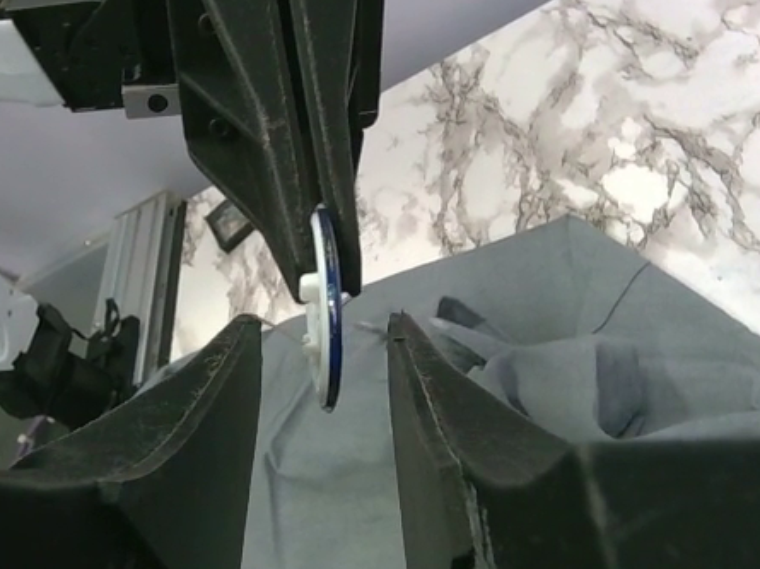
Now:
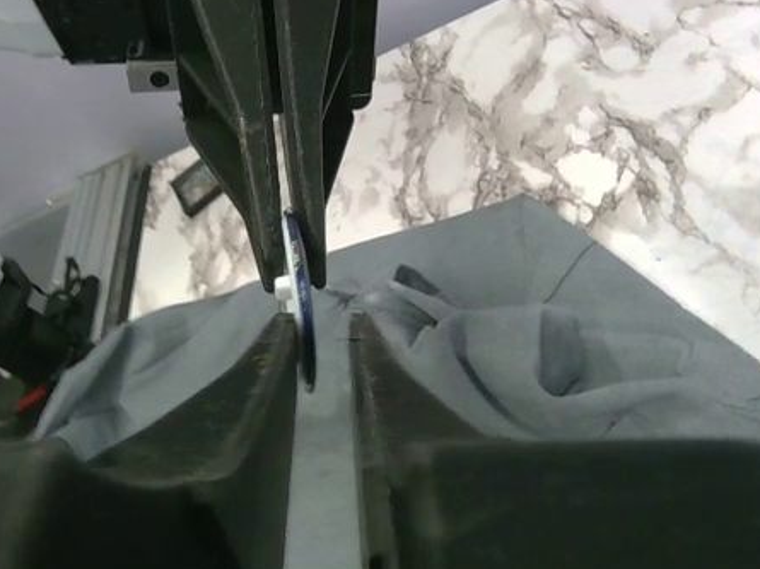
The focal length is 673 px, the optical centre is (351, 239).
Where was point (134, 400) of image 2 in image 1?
hidden
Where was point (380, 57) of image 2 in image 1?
[407, 77]
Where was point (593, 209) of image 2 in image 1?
[644, 227]
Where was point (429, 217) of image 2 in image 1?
[470, 243]
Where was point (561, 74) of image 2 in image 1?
[600, 85]
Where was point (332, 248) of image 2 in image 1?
[371, 279]
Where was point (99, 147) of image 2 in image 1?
[135, 186]
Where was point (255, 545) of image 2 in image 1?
on the gripper
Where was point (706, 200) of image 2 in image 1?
out of view
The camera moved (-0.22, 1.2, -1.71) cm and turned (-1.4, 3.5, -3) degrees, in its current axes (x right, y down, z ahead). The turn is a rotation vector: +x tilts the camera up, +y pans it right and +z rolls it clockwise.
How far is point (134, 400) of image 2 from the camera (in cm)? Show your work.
Match in image 1: hidden, so can't triangulate
Depth by eye ≈ 56.7 cm
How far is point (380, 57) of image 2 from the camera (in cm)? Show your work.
Match in image 1: (407, 77)
Lens distortion: small
With the camera's turn undone = (407, 77) rotated by (1.4, -3.5, 3) degrees = (375, 62)
Disparity in x = 375 - 380 = -5 px, too small to triangulate
Depth by eye ≈ 73.1 cm
